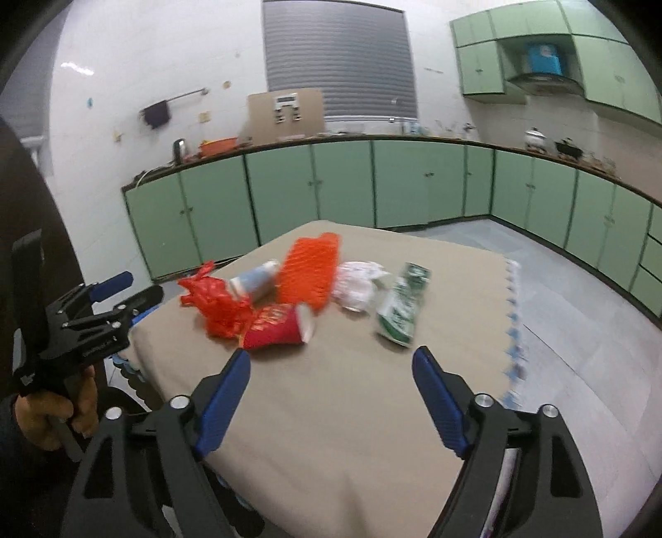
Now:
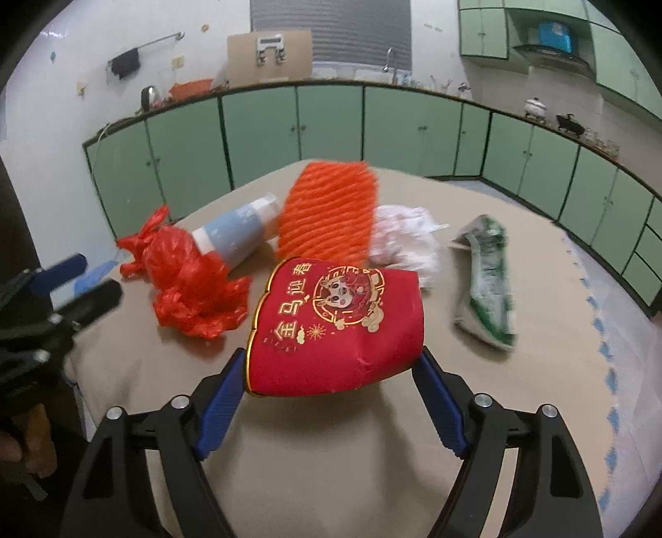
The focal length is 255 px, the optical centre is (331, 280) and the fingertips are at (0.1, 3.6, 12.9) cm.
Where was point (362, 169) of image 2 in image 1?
[330, 242]
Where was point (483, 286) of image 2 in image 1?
[392, 308]
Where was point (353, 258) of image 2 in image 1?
[320, 295]
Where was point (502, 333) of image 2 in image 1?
[403, 336]
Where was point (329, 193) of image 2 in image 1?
[309, 257]
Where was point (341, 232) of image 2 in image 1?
[314, 281]
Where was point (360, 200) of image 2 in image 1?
[328, 261]
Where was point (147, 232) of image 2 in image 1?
[200, 277]
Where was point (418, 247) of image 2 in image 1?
[359, 287]
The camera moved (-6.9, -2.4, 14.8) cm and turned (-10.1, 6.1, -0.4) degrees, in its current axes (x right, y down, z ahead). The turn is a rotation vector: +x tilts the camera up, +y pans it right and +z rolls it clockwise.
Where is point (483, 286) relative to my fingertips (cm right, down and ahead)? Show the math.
Match in image 1: (392, 308)
Lens distortion: too large to triangulate
Estimated depth: about 16.4 cm
Right of the camera: about 11.3 cm
Down from the camera: about 0.4 cm
Offset = (right, down, depth) - fingertips = (11.3, 0.4, 16.4) - (0.1, 3.6, 12.9) = (11.2, -3.2, 3.5) cm
Would closing now pinch that exact spot? no
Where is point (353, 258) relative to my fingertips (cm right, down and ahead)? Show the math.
Match in image 1: (320, 295)
Lens distortion: small
Corrected for the turn = (320, 295) rotated by (10.1, -6.1, 0.4) degrees = (292, 250)
Disparity in x = 292 - 353 = -61 px
Pixels from centre = 292 - 331 = -39 px
Depth = (focal length * move right - pixels from centre * move ahead) / disparity = (255 * (-6.9) - (-39) * 14.8) / (-61) = (-1759.5 - (-577.2)) / (-61) = -1182.3 / (-61) = 19.4 cm
Right of the camera = (x - centre x) * depth / focal length = (353 - 331) * 19.4 / 255 = 1.7 cm
Down from the camera = (y - centre y) * depth / focal length = (258 - 280) * 19.4 / 255 = -1.7 cm
Offset = (right, down, depth) - fingertips = (1.7, -1.7, 19.4) - (0.1, 3.6, 12.9) = (1.6, -5.3, 6.5) cm
Would closing now pinch that exact spot? no
